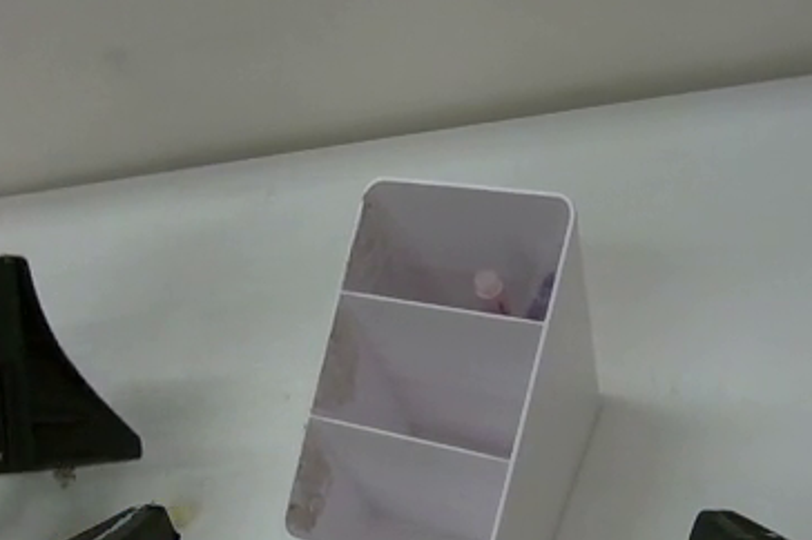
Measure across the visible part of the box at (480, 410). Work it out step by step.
Real size: about 13.3 cm
Edges: (319, 371), (590, 437)
Size in pixels = sqrt((590 - 319)^2 + (437 - 371)^2) = 279 px
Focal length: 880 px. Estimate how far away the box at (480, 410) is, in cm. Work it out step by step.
Depth = focal length * real size / size in pixels = 880 * 13.3 / 279 = 41.9 cm
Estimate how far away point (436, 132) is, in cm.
59.9
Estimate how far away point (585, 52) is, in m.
0.551
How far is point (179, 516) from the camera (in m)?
0.475
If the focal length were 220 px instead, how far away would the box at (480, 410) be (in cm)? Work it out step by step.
Depth = focal length * real size / size in pixels = 220 * 13.3 / 279 = 10.5 cm
